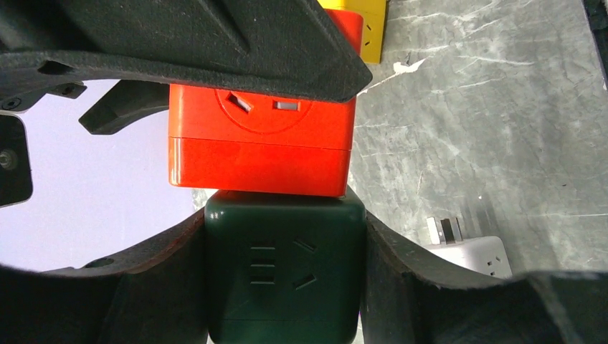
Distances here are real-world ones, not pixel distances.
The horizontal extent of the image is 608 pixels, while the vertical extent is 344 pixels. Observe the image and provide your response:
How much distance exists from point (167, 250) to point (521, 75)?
0.244 metres

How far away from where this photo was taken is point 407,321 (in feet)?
0.244

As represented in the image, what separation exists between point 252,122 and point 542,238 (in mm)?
210

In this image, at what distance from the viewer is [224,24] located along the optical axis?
8.5 cm

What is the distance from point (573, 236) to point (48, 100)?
0.793 meters

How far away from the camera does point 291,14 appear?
3.45 inches

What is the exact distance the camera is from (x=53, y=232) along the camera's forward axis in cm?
55.8

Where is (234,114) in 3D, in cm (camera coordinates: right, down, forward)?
(-2.2, -1.9, 10.0)

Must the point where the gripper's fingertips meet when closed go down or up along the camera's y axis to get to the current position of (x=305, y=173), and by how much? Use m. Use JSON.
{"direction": "up", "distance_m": 0.017}

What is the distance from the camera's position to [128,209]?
0.642 metres

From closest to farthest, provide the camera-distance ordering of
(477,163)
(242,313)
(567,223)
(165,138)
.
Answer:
(242,313) → (567,223) → (477,163) → (165,138)

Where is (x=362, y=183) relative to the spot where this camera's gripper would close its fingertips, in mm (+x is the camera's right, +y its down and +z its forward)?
(68, -8, 174)

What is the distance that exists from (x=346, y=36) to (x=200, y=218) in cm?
8.3

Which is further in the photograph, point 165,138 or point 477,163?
point 165,138

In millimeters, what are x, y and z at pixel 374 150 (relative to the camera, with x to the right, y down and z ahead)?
(72, -24, 311)

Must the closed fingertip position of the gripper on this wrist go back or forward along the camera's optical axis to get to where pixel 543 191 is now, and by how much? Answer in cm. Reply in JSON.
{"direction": "forward", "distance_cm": 5.3}

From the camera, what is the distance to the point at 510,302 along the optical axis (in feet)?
0.141

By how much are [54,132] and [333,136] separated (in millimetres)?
690

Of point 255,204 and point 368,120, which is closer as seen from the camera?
point 255,204

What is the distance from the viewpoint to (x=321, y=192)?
107mm

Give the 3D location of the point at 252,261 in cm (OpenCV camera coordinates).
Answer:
(-1.7, 3.0, 10.6)

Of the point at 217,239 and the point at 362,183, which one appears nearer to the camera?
the point at 217,239

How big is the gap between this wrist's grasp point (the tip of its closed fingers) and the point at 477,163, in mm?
165

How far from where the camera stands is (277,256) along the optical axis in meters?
0.106

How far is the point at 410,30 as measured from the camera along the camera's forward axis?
0.280m

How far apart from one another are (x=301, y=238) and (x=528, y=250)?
7.40 inches

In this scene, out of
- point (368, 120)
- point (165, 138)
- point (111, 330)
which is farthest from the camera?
point (165, 138)
